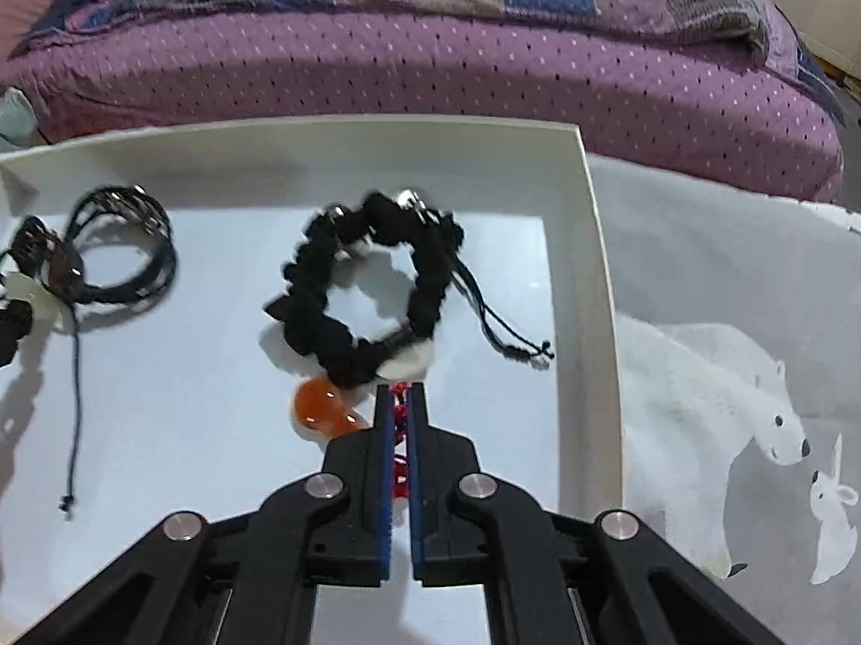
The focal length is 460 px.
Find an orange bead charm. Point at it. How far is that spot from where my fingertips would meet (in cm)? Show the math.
Where the fingertips would meet: pixel (400, 402), depth ≈ 12.9 cm
Orange bead charm: pixel (318, 404), depth ≈ 15.1 cm
Forward = object depth - fingertip depth = 15.1 - 12.9 = 2.2 cm
Right of the fingertips ≈ -2.8 cm
Down from the fingertips ≈ 0.7 cm
Total distance = sqrt(forward^2 + right^2 + down^2) = sqrt(2.2^2 + (-2.8)^2 + 0.7^2) = 3.6 cm
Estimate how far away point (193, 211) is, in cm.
20.4
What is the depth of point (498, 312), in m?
0.170
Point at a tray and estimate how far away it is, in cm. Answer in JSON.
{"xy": [190, 384], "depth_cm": 16.5}
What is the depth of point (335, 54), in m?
0.747
